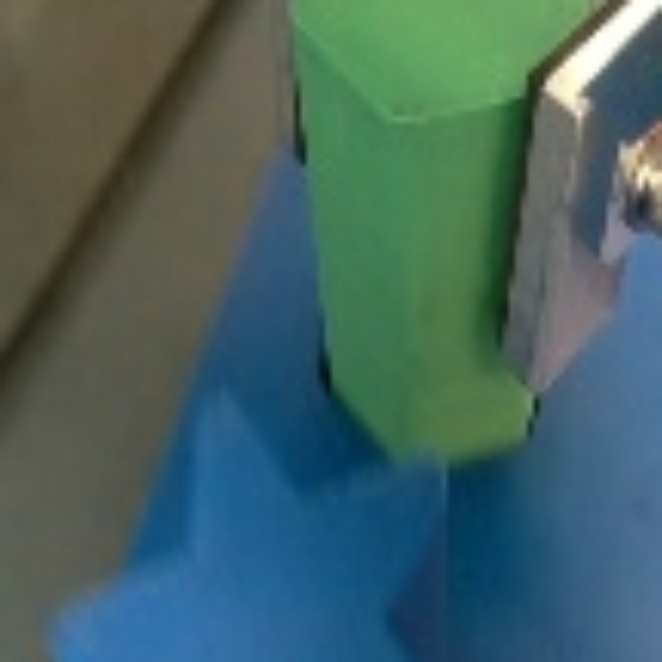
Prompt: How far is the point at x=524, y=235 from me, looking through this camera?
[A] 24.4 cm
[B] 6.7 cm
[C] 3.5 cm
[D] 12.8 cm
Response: D

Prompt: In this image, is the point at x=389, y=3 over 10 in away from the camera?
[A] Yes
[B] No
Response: B

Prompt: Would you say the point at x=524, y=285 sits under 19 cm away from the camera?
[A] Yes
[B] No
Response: A

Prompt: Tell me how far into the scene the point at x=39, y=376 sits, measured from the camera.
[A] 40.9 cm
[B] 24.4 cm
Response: B

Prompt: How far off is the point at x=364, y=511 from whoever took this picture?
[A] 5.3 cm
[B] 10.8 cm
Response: B

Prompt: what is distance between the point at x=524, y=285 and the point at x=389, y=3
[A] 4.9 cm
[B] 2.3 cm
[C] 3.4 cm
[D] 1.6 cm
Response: C

